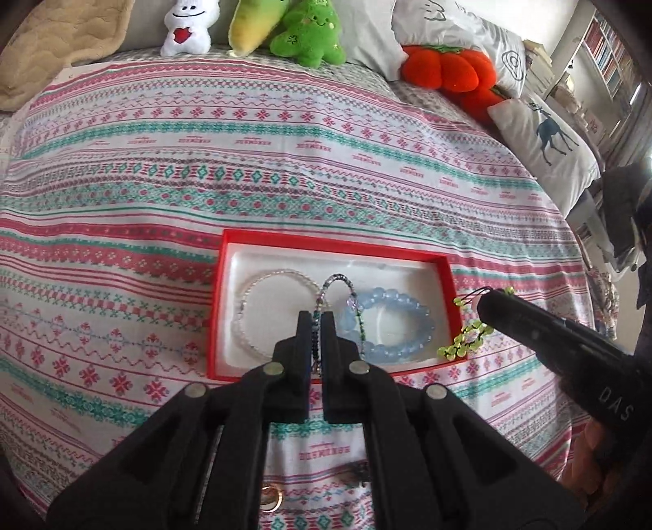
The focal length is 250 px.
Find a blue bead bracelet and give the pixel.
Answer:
(408, 304)

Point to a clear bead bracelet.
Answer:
[261, 285]

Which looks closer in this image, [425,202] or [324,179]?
[324,179]

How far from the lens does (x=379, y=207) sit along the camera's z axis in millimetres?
267

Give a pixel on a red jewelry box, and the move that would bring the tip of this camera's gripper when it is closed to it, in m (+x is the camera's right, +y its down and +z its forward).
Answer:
(334, 246), offset (0.014, -0.042, 0.045)

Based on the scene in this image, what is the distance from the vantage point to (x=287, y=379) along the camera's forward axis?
7.5cm

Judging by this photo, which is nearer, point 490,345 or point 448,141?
point 490,345

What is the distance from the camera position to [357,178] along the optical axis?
28.3 centimetres

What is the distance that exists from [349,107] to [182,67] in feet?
0.862

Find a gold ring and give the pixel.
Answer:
(271, 498)

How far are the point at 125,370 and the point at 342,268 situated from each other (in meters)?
0.178

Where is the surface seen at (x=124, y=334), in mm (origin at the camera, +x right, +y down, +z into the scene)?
(-137, 55, 135)

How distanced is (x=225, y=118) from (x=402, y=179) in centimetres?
24.1

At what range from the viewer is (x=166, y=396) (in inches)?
5.10

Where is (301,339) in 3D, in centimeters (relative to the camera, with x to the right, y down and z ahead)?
(-0.6, 3.3, 9.7)

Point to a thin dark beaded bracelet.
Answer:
(340, 281)

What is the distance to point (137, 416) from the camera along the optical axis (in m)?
0.111

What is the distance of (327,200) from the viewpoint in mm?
235

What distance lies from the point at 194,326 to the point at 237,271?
0.058 metres

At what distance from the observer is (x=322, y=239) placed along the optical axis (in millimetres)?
170

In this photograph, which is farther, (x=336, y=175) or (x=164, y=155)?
(x=336, y=175)

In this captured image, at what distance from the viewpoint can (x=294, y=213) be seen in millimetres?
223
